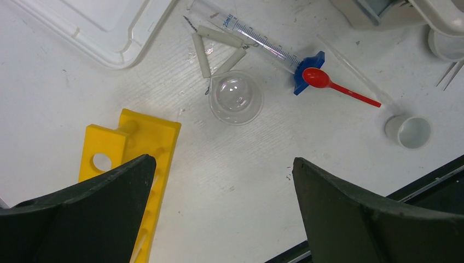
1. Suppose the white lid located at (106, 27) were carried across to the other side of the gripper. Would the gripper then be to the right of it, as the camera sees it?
No
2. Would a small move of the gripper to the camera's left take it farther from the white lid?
No
